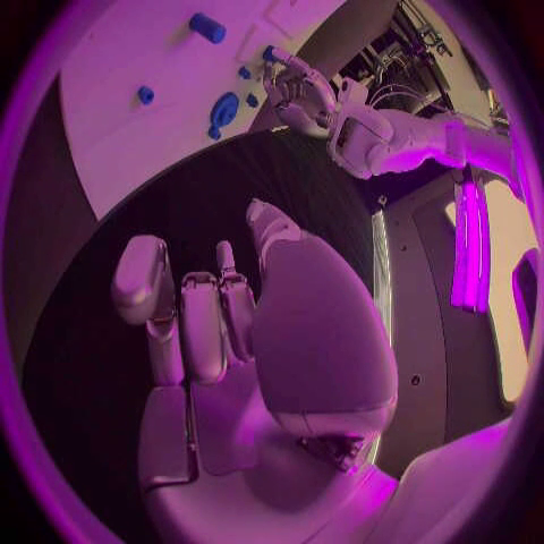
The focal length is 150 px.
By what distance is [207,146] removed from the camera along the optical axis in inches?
10.54

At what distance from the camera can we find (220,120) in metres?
0.212

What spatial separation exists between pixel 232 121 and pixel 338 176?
1869 millimetres

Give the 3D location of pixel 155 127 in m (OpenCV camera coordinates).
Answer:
(-0.143, -0.147, 0.128)

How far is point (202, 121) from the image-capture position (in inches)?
7.68

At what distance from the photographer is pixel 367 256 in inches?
62.97

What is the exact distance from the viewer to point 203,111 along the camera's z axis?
177 mm

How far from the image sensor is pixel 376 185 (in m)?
2.033

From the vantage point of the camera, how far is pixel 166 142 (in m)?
0.163

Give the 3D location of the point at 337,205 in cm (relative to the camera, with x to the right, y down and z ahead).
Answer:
(70.0, -53.5, 139.8)

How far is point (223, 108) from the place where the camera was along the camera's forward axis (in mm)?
193

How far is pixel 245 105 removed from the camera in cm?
24.9

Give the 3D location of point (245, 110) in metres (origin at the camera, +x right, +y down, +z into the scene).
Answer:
(-0.050, -0.284, 0.262)
